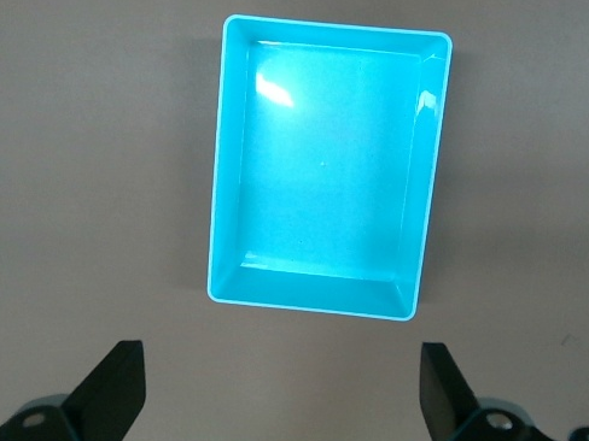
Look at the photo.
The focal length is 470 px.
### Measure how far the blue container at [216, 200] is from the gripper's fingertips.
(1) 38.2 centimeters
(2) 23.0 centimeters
1

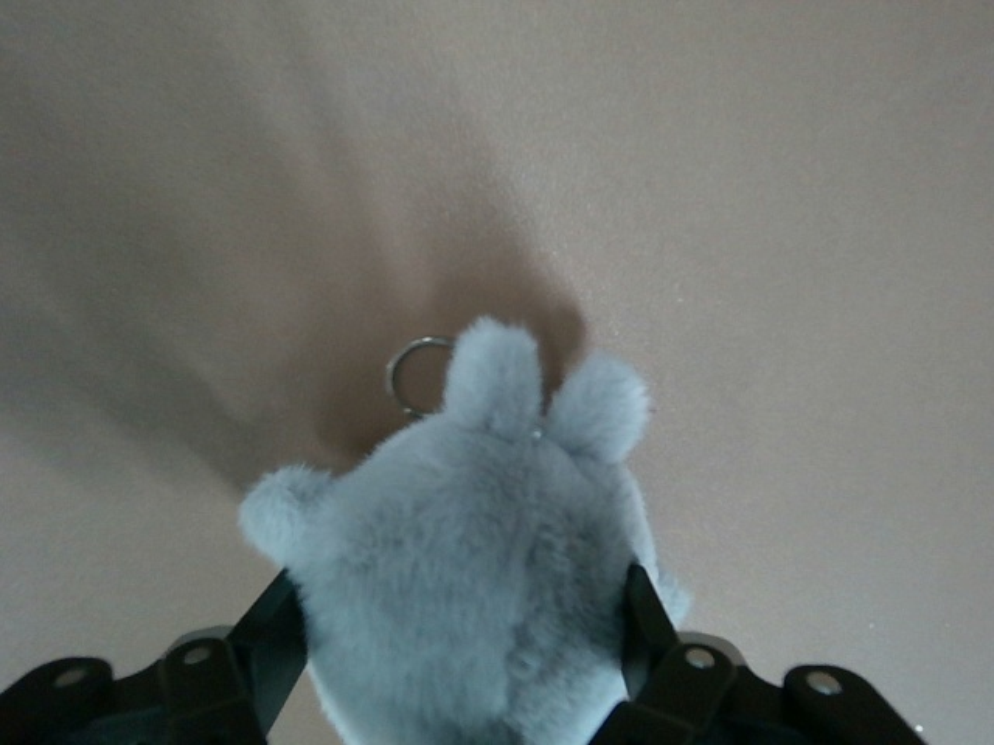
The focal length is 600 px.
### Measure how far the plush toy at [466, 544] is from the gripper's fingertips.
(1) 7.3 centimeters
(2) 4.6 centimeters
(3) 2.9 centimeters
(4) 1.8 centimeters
2

